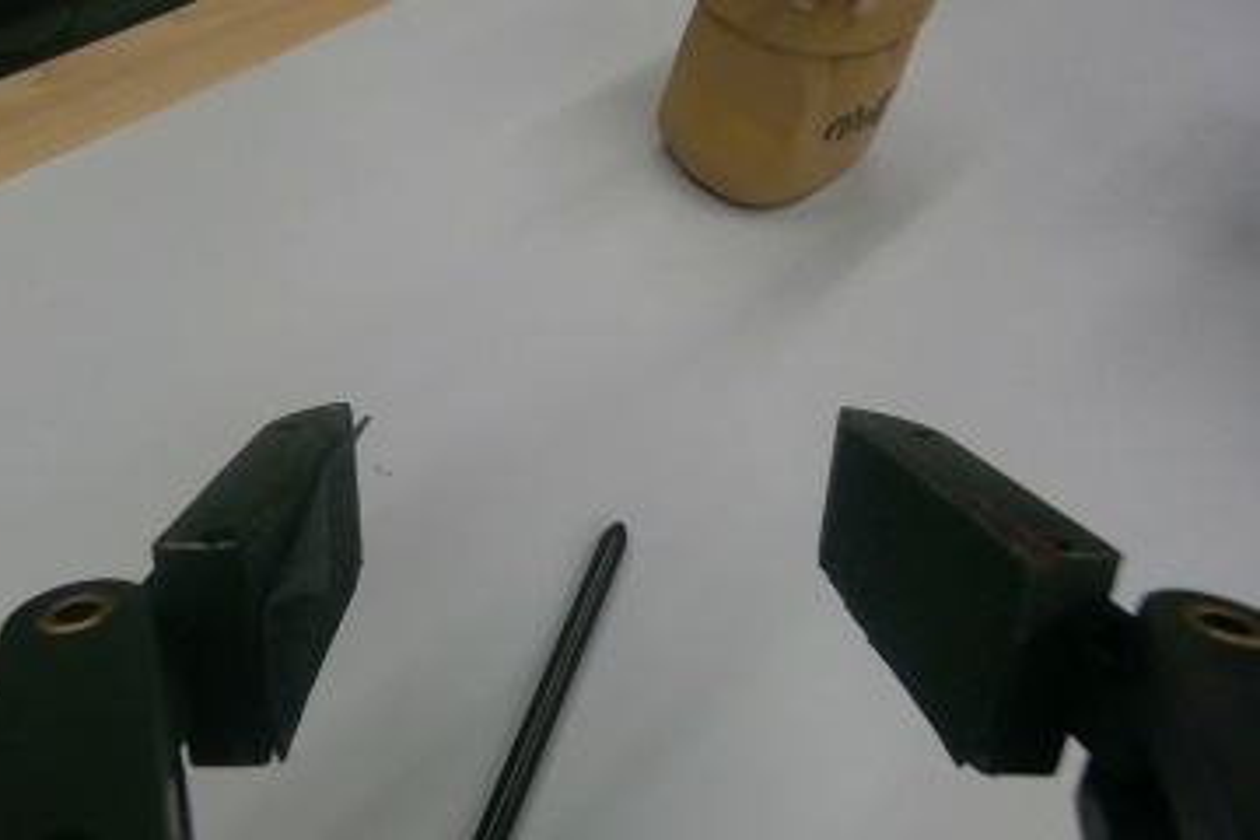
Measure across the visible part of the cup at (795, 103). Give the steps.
Real size: about 7.8 cm
Edge pixels: (663, 103), (890, 103)
Size in pixels = 890 - 663 = 227 px
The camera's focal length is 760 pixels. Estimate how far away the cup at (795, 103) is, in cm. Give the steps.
Distance = focal length * real size / size in pixels = 760 * 7.8 / 227 = 26.1 cm
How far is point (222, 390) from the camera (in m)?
0.236
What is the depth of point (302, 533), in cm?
8.0
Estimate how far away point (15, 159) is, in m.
0.322
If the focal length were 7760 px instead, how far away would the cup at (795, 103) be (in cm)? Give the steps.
Distance = focal length * real size / size in pixels = 7760 * 7.8 / 227 = 266.6 cm
